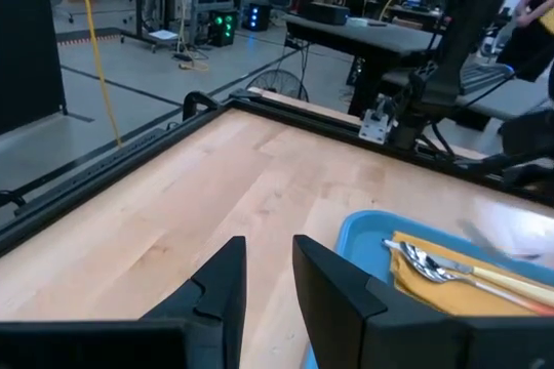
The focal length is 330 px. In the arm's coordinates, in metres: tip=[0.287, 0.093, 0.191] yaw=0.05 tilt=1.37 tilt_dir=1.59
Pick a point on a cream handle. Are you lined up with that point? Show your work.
Cream handle: pixel (527, 290)
Spot straight below the gripper: below the picture
Error right in the picture ≈ 0.354 m
Error up in the picture ≈ 0.177 m
Picture right, in the arm's axes = (cos(yaw), sin(yaw)) = (cos(0.05), sin(0.05)) = (0.999, 0.050)
Picture up, in the arm's axes = (-sin(yaw), cos(yaw)) = (-0.050, 0.999)
Move = error right × picture right + error up × picture up = 0.354 × (0.999, 0.050) + 0.177 × (-0.050, 0.999) = (0.345, 0.195) m
New position = tip + move = (0.287, 0.093) + (0.345, 0.195) = (0.632, 0.288) m
Length of the move = √(0.345² + 0.195²) = 0.396 m
Lined up (within 0.02 m)? 0.396 ≥ 0.02, so no
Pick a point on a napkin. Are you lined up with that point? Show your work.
Napkin: pixel (454, 297)
Spot straight below the gripper: below the picture
Error right in the picture ≈ 0.261 m
Error up in the picture ≈ 0.162 m
Picture right, in the arm's axes = (cos(yaw), sin(yaw)) = (cos(0.05), sin(0.05)) = (0.999, 0.050)
Picture up, in the arm's axes = (-sin(yaw), cos(yaw)) = (-0.050, 0.999)
Move = error right × picture right + error up × picture up = 0.261 × (0.999, 0.050) + 0.162 × (-0.050, 0.999) = (0.253, 0.175) m
New position = tip + move = (0.287, 0.093) + (0.253, 0.175) = (0.540, 0.268) m
Length of the move = √(0.253² + 0.175²) = 0.308 m
Lined up (within 0.02 m)? 0.308 ≥ 0.02, so no
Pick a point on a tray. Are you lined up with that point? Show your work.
Tray: pixel (370, 226)
Spot straight below the gripper: below the picture
Error right in the picture ≈ 0.203 m
Error up in the picture ≈ 0.273 m
Picture right, in the arm's axes = (cos(yaw), sin(yaw)) = (cos(0.05), sin(0.05)) = (0.999, 0.050)
Picture up, in the arm's axes = (-sin(yaw), cos(yaw)) = (-0.050, 0.999)
Move = error right × picture right + error up × picture up = 0.203 × (0.999, 0.050) + 0.273 × (-0.050, 0.999) = (0.189, 0.283) m
New position = tip + move = (0.287, 0.093) + (0.189, 0.283) = (0.476, 0.376) m
Length of the move = √(0.189² + 0.283²) = 0.340 m
Lined up (within 0.02 m)? 0.340 ≥ 0.02, so no
